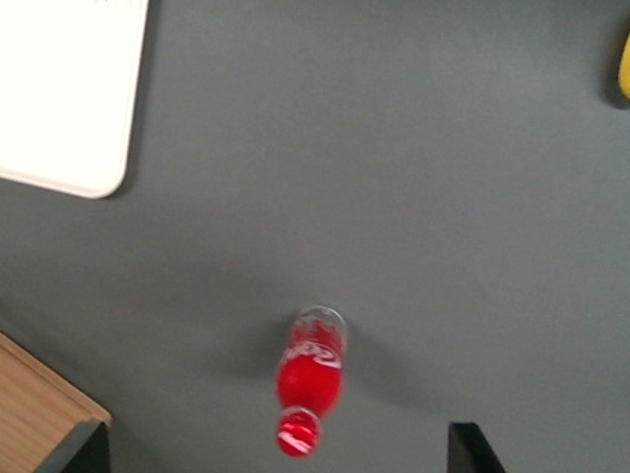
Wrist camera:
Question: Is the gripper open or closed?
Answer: Open

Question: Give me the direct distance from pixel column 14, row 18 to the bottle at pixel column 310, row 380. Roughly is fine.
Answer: About 0.42 m

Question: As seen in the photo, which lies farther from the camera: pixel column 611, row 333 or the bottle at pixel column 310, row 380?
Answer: Pixel column 611, row 333

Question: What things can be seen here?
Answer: Red bottle, white tray-like object, wooden object, part of something yellow, dark gripper fingers, grey surface

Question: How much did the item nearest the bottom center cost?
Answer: Can't tell from the photo

